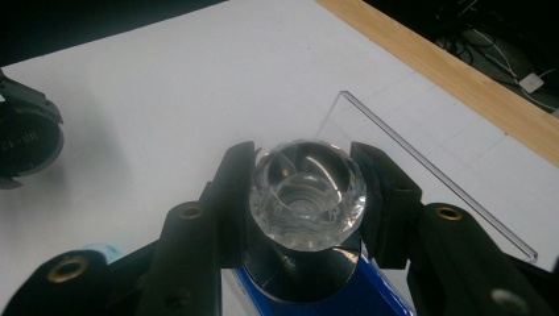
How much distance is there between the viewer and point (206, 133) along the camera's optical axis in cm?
28.9

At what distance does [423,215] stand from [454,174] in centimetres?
23.4

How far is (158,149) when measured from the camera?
276 mm

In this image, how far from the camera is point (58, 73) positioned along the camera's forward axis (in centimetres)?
33.6

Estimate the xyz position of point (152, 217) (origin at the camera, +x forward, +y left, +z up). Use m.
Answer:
(0.236, 0.105, -0.050)

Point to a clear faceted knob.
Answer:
(307, 191)

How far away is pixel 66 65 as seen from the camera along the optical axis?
345 mm

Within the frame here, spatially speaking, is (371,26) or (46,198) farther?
(371,26)

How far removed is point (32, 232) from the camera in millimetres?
226

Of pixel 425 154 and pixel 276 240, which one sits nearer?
pixel 276 240

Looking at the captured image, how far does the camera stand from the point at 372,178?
86 millimetres

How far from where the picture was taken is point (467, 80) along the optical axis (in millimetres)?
373

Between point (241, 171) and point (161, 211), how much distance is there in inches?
7.15

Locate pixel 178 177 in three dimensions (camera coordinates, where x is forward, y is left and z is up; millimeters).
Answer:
(259, 91, -17)

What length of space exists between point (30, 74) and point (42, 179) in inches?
6.40

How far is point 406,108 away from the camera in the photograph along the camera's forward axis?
1.035ft

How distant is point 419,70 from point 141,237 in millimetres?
381

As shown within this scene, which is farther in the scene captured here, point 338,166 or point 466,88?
point 466,88
